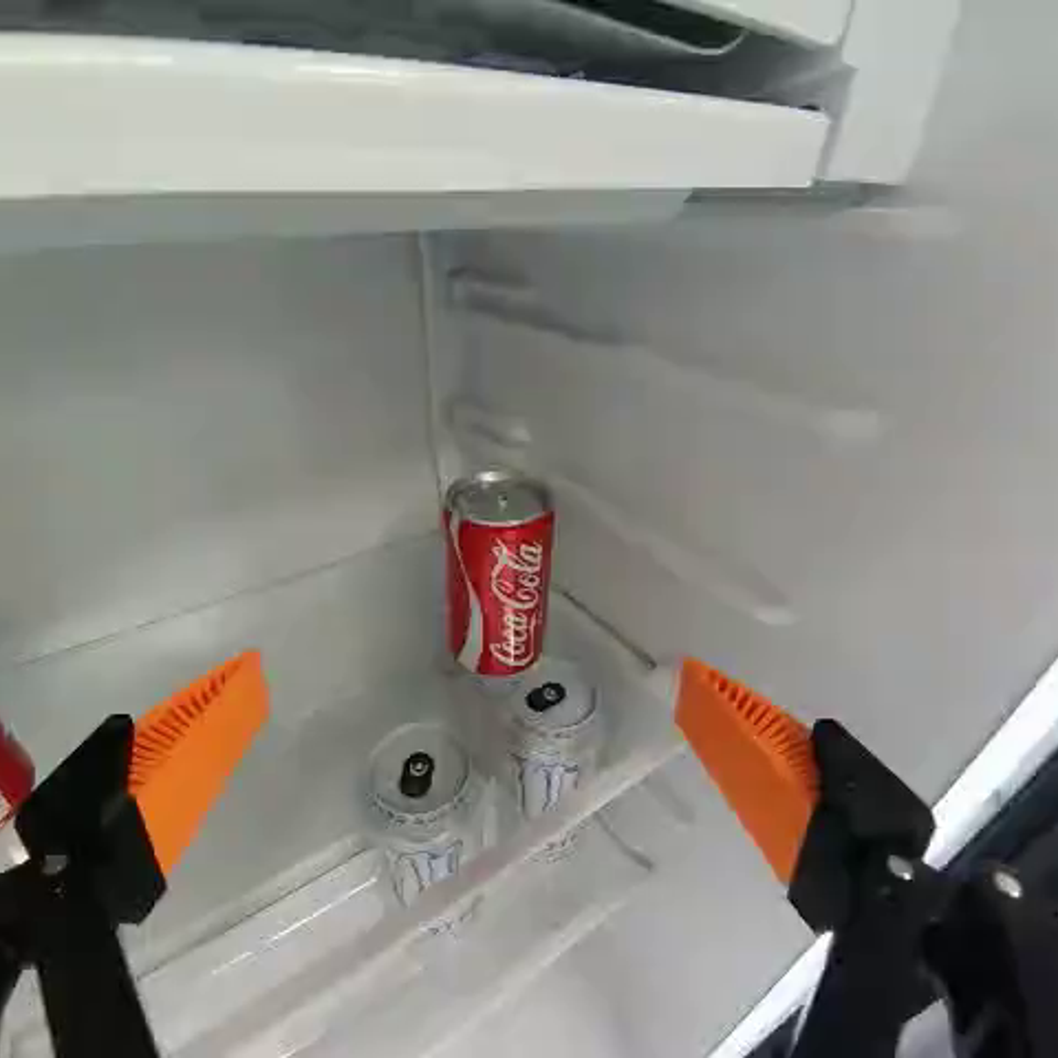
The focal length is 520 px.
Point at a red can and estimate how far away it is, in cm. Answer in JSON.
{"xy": [501, 580], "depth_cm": 26.0}
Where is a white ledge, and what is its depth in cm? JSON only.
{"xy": [278, 122], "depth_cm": 6.9}
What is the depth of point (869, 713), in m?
0.210
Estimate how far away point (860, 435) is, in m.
0.182
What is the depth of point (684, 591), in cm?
27.2
